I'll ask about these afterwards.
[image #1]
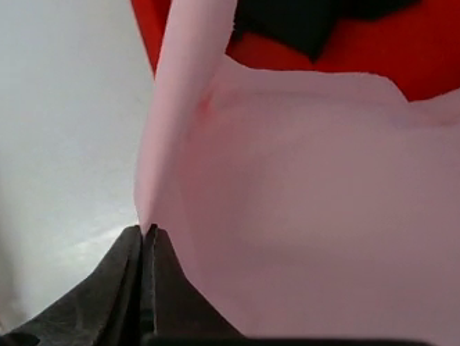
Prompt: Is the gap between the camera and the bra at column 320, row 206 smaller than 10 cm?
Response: No

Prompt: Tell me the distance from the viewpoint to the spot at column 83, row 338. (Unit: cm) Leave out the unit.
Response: 7.4

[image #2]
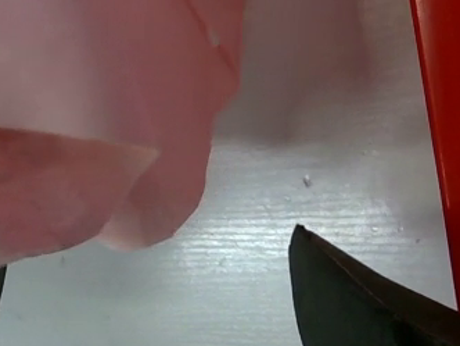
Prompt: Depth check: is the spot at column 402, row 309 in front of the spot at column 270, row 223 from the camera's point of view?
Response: Yes

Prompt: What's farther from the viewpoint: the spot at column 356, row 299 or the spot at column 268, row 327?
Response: spot at column 268, row 327

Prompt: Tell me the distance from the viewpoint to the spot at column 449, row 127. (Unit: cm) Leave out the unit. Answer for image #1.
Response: 28.3

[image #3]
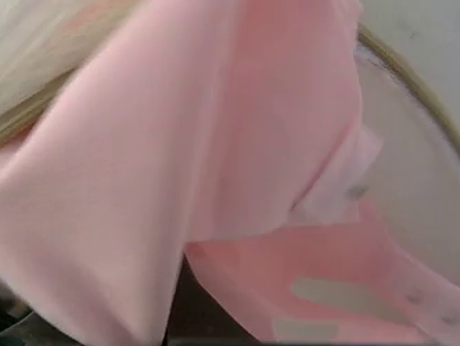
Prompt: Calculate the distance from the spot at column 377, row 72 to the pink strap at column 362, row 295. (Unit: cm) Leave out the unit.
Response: 7.5

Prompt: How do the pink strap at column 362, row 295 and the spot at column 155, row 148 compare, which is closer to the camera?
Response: spot at column 155, row 148

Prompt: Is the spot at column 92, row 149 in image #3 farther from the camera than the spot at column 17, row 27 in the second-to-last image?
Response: No

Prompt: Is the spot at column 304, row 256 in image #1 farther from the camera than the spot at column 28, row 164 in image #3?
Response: Yes

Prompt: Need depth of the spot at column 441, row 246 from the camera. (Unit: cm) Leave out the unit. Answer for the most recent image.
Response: 18.8

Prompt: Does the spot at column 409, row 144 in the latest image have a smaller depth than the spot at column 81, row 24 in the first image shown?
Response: Yes

